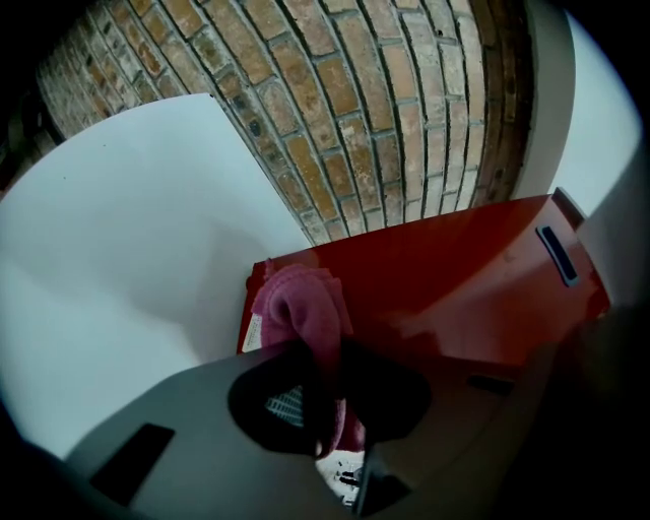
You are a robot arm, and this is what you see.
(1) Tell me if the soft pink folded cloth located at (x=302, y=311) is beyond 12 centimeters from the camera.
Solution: No
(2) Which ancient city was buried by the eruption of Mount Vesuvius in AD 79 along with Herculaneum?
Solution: Pompeii was buried by that eruption.
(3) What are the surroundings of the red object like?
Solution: It has smooth white surfaces beside it and an area of brick beyond it.
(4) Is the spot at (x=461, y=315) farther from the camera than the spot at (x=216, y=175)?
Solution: No
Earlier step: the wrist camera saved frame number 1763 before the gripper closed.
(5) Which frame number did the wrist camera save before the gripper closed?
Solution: Frame 1763
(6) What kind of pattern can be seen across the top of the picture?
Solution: There are rows of brown and tan bricks separated by darker lines.
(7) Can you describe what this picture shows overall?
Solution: A gripper holds a folded pink cloth over a glossy red object with straight edges. White surfaces are on either side, and a brick area fills the top of the view. The edges of the picture are dark and rounded, as with a wide-angle lens.
